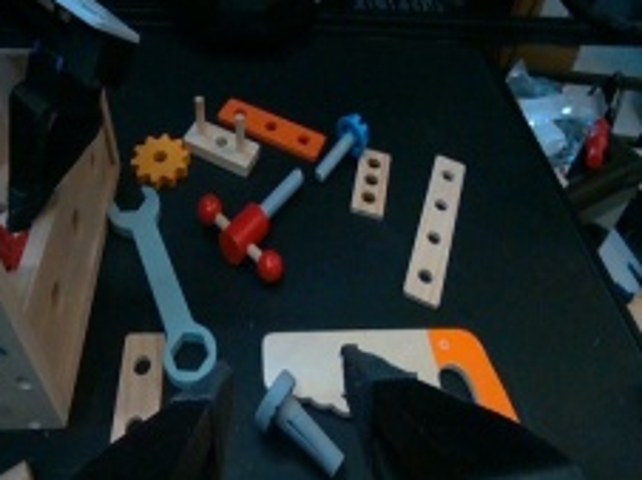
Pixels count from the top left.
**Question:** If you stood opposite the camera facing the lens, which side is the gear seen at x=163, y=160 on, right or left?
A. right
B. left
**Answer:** A

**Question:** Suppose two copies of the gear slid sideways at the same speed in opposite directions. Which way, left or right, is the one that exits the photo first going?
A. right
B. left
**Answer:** B

